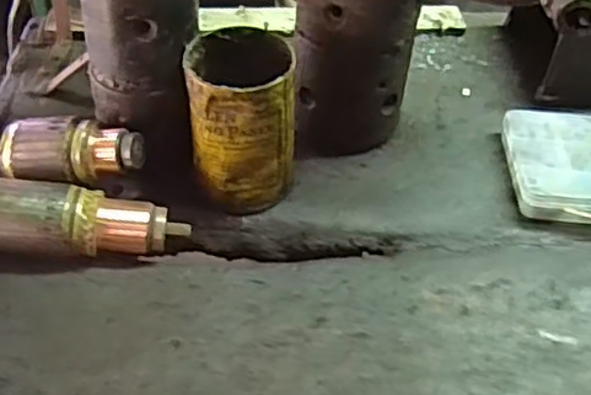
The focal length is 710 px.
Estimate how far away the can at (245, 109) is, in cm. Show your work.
Opposite edges: (239, 26), (238, 213)
Real size ≈ 13.5 cm
Size in the image = √((239 - 238)² + (213 - 26)²) = 187 px
Depth = focal length × real size / size in the image = 710 × 13.5 / 187 = 51.3 cm
